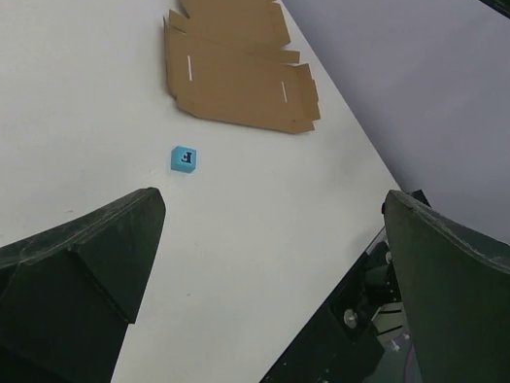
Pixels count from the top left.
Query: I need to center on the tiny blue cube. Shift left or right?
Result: left
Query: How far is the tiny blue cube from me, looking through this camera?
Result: 52.1 centimetres
